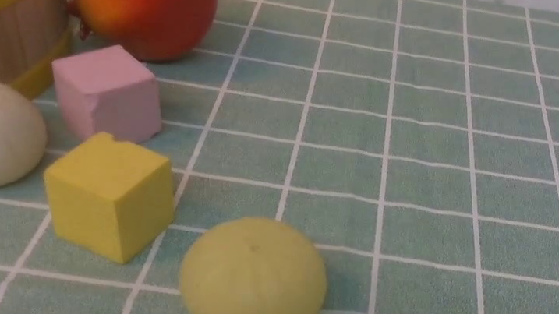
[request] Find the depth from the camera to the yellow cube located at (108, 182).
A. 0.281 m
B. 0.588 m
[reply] A
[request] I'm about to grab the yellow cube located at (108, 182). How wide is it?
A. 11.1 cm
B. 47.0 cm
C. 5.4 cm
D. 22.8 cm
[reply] C
